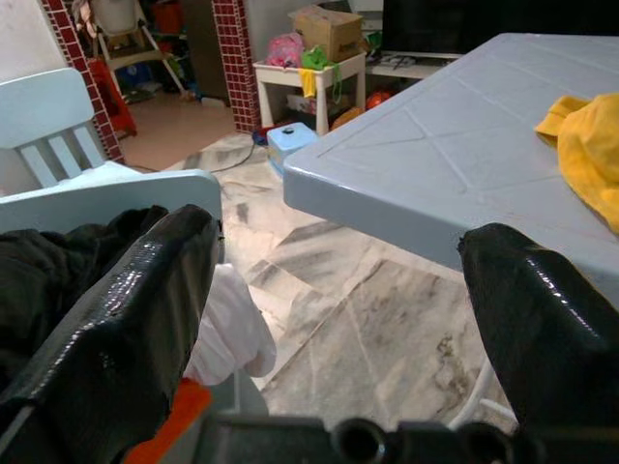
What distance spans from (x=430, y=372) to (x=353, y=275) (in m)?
0.43

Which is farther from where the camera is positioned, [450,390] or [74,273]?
[450,390]

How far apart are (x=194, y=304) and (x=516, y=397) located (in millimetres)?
67

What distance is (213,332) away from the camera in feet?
1.43

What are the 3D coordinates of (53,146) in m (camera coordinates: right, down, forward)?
(-0.937, -0.309, 1.445)

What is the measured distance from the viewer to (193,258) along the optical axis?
0.268 feet

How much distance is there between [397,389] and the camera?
101.7 cm

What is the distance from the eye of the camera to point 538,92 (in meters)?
0.52

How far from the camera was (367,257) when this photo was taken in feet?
4.74

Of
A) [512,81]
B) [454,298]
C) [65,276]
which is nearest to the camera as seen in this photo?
[65,276]

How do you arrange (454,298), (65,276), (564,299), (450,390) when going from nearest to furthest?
(564,299) < (65,276) < (450,390) < (454,298)

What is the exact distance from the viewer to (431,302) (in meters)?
1.24

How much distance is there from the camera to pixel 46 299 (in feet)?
1.28

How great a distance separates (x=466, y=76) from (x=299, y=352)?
83.0cm

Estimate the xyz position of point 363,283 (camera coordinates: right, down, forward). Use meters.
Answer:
(0.182, 0.181, 1.337)

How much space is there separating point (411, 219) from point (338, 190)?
2.73 inches

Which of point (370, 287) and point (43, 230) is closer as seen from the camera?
point (43, 230)

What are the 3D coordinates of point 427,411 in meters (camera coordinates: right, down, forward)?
(0.287, 0.441, 0.964)

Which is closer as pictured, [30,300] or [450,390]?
[30,300]

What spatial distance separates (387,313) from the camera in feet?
4.01

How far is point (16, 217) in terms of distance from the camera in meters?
0.61

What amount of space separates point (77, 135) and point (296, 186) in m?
1.46

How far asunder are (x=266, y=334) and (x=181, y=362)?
0.45 meters
